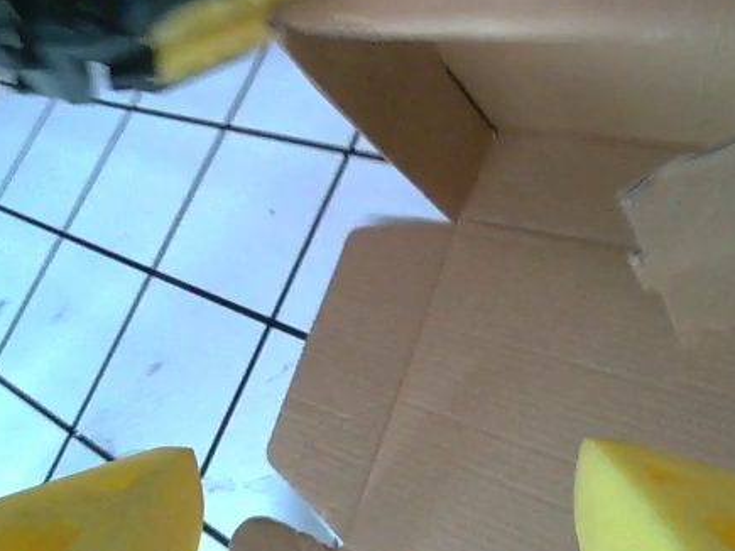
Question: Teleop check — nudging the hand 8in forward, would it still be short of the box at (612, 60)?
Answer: no

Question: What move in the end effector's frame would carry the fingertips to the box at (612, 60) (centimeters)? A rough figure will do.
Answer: right by 8cm, up by 2cm, forward by 17cm

